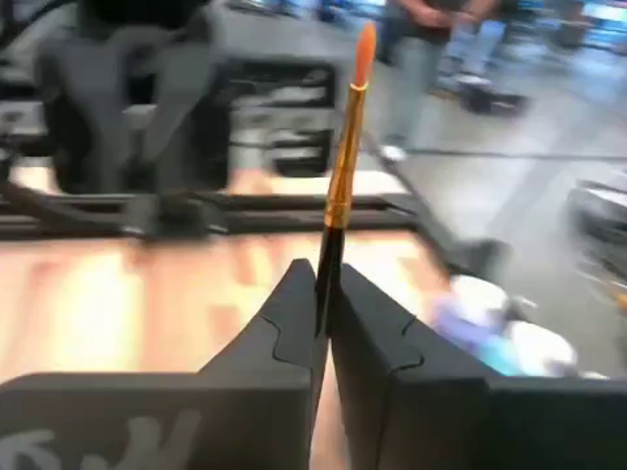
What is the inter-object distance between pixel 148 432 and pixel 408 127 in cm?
364.7

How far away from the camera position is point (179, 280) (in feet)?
1.620

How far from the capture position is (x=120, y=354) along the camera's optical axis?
399 millimetres

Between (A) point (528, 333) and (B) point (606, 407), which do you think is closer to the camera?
(B) point (606, 407)

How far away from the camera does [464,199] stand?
267.1 centimetres

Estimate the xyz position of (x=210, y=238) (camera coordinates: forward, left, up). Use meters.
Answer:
(0.567, 0.139, -0.004)

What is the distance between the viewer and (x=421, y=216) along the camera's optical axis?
0.676m

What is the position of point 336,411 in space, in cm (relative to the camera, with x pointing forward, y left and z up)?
(39.6, -2.1, -16.6)

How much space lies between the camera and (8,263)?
46.4cm

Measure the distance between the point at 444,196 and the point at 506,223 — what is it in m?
0.385

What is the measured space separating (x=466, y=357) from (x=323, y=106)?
0.521 feet

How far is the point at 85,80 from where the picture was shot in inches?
5.87

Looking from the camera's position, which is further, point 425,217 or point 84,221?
point 425,217

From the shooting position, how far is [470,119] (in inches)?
154.48

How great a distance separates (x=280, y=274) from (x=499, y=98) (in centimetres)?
421.6

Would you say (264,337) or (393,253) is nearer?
(264,337)

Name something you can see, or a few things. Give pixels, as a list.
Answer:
- orange-tipped brush (348, 145)

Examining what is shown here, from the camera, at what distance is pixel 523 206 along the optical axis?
2713 millimetres
